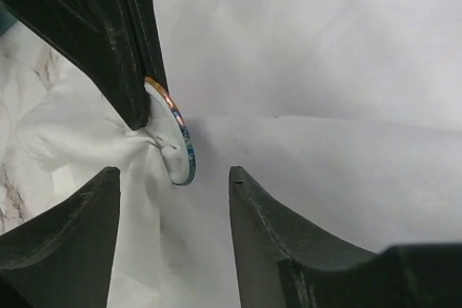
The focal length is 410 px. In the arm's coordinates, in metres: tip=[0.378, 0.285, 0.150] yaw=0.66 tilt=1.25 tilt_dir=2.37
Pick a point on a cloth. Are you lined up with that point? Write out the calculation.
Cloth: pixel (338, 7)
Where the gripper would land if it went straight down: (174, 178)
Gap right in the picture ≈ 0.065 m
Gap up in the picture ≈ 0.138 m
Picture right, in the arm's axes = (cos(yaw), sin(yaw)) = (cos(0.66), sin(0.66)) = (0.790, 0.613)
Picture up, in the arm's axes = (-sin(yaw), cos(yaw)) = (-0.613, 0.790)
Move = gap right × picture right + gap up × picture up = 0.065 × (0.790, 0.613) + 0.138 × (-0.613, 0.790) = (-0.033, 0.149) m
Target = tip + move = (0.378, 0.285) + (-0.033, 0.149) = (0.345, 0.434) m
Length of the move = √((-0.033)² + 0.149²) = 0.153 m
Lined up (within 0.02 m)? 0.153 ≥ 0.02, so no
